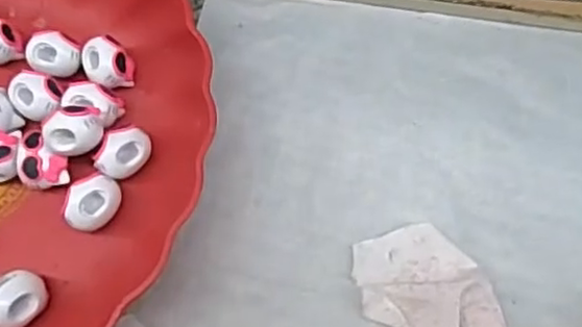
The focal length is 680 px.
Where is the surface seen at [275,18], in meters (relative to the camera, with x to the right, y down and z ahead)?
(-0.008, -0.075, 0.348)

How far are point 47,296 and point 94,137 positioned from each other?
0.071m

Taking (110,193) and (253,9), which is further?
(253,9)

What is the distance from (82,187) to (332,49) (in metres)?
0.136

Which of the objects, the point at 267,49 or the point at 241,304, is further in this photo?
the point at 267,49

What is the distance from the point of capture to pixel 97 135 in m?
0.307

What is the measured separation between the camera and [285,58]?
339mm

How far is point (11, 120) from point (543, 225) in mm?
252

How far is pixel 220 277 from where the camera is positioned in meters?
0.306

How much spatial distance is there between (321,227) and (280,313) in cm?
4.2

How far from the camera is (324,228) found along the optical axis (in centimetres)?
30.9

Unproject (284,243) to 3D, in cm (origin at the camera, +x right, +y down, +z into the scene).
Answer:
(-0.3, 3.6, 30.8)

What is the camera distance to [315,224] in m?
0.310

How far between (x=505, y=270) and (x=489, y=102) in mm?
82

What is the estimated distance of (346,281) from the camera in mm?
300

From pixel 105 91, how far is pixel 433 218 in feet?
0.537

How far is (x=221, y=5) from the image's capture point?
34.9 centimetres

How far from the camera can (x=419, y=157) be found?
317 mm

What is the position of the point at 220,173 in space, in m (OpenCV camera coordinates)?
(-0.033, 0.004, 0.324)

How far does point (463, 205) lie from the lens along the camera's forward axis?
308mm

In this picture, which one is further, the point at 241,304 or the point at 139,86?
the point at 139,86
